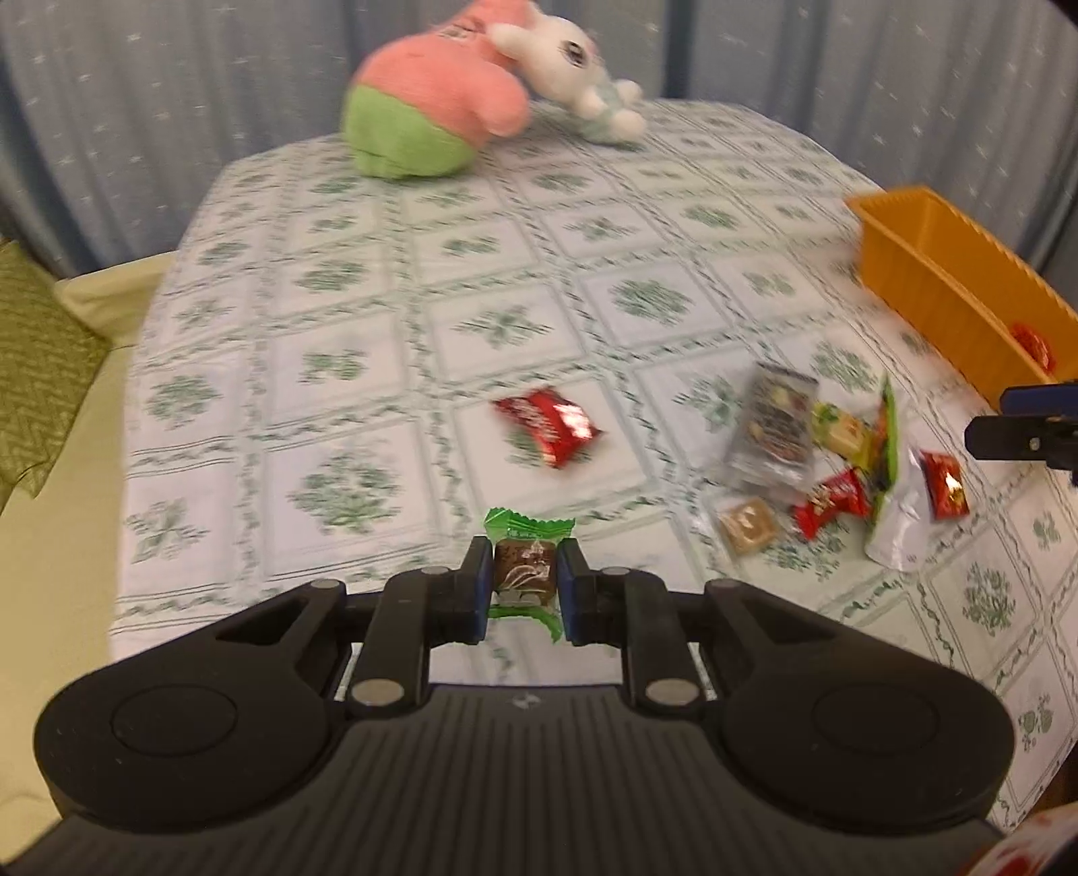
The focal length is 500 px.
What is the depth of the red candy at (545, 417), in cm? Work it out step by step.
True span ≈ 3.9 cm
Opposite edges: (524, 394), (580, 453)
Span in pixels = √((580 − 524)² + (453 − 394)²) = 81 px
Distance from the camera = focal length × true span / span in pixels = 500 × 3.9 / 81 = 24.1 cm
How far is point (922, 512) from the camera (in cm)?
19.4
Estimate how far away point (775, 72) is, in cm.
63.1
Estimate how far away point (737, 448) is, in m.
0.22
